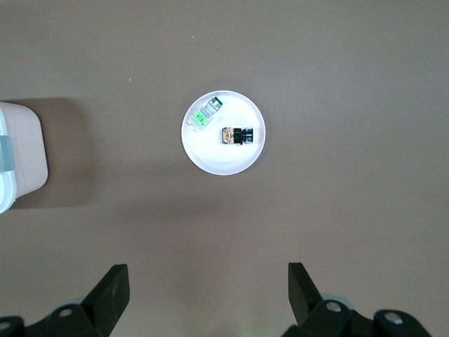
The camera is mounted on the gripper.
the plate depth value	62.0 centimetres
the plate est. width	18.4 centimetres
